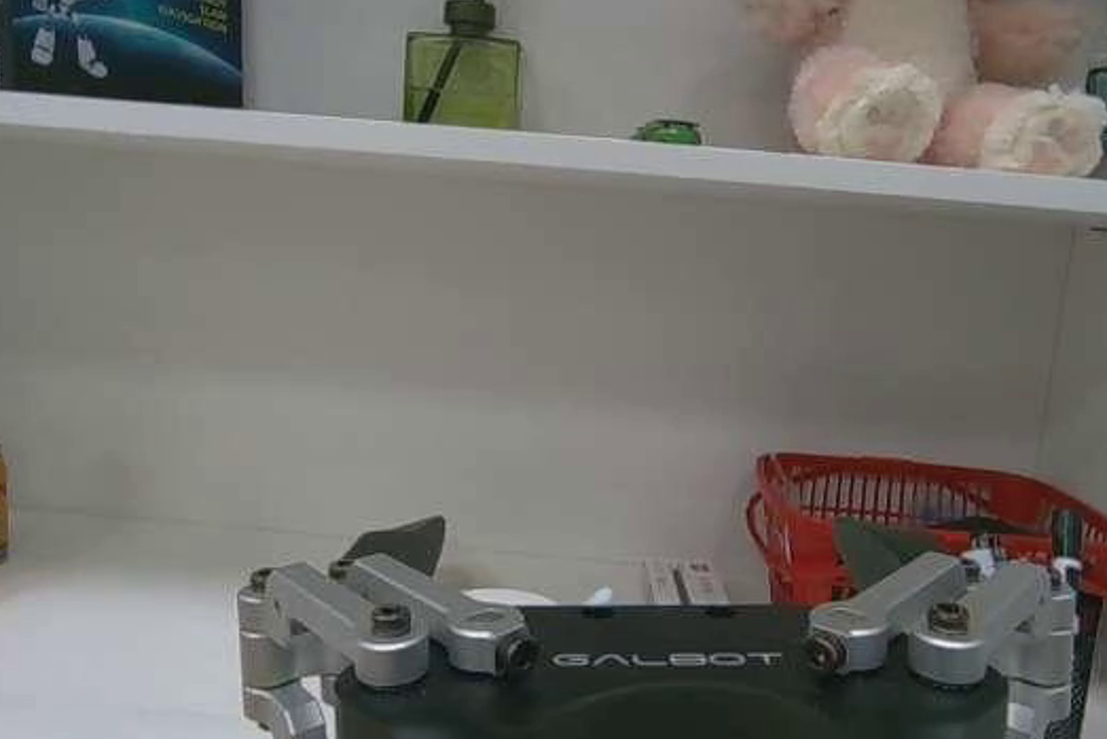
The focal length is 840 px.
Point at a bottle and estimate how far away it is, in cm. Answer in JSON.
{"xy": [460, 81], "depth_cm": 64.9}
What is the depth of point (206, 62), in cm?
64.3
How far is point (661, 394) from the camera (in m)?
0.719
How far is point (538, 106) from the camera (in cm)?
69.1
